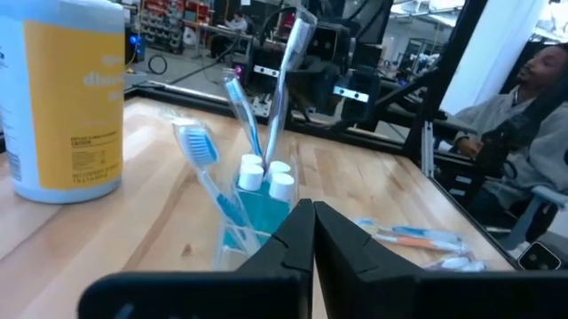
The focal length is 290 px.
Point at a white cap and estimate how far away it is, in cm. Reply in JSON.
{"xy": [280, 190], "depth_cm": 28.9}
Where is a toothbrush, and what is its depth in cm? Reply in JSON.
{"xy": [196, 143], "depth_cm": 17.1}
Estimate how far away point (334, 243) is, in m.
0.073
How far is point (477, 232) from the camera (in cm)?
49.0
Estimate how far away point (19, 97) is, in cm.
26.9
